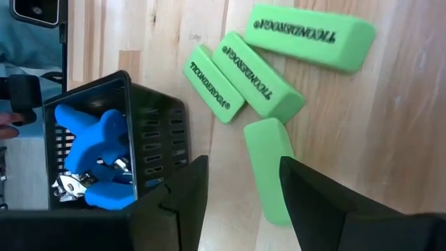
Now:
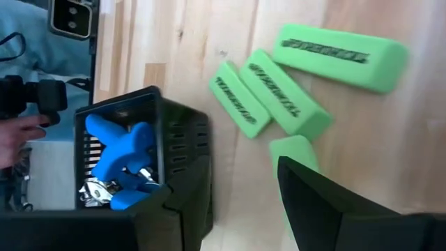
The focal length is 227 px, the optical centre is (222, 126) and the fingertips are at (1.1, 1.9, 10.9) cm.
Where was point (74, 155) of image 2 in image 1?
[45, 149]
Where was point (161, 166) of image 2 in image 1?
[132, 154]
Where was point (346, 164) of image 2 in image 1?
[318, 145]
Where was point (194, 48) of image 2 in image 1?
[168, 33]
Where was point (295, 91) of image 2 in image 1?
[268, 73]
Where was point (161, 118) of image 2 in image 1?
[131, 104]
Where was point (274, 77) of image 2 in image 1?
[247, 60]
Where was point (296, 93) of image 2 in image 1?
[268, 75]
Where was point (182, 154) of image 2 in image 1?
[156, 141]
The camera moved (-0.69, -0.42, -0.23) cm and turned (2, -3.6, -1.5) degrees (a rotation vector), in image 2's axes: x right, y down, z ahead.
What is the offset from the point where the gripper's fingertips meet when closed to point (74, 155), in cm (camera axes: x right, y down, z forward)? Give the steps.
Same point in image 1: (45, 149)
Lens distortion: small
With the camera's turn undone = (45, 149) rotated by (-2, 3.6, 1.5) degrees = (66, 152)
Parallax in x = 66 - 74 = -8 px, too small to triangulate
Estimated depth ≈ 22.5 cm
Right of the camera ≈ -14.9 cm
Down from the camera ≈ 3.0 cm
From the fingertips = (right, down, depth) - fingertips = (-14.9, 3.0, 22.5) - (1.1, 1.9, 10.9) = (-16.0, 1.1, 11.6) cm
Between the fingers? no
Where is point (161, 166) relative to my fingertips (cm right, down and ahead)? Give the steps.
Same point in image 1: (132, 154)
Lens distortion: small
With the camera's turn undone = (132, 154) rotated by (-2, 3.6, 1.5) degrees = (147, 159)
Parallax in x = 147 - 161 = -14 px
Pixels from centre = 147 - 222 = -75 px
Depth = (focal length · move right - pixels from centre · move ahead) / parallax = (227 · (-0.69) - (-75) · (-0.23)) / (-14) = (-156.63 - 17.25) / (-14) = -173.88 / (-14) = 12.4 cm
Right of the camera = (x - centre x) · depth / focal length = (161 - 222) · 12.4 / 227 = -3.3 cm
Down from the camera = (y - centre y) · depth / focal length = (166 - 126) · 12.4 / 227 = 2.2 cm
From the fingertips = (right, down, depth) - fingertips = (-3.3, 2.2, 12.4) - (1.1, 1.9, 10.9) = (-4.4, 0.3, 1.5) cm
Between the fingers? maybe
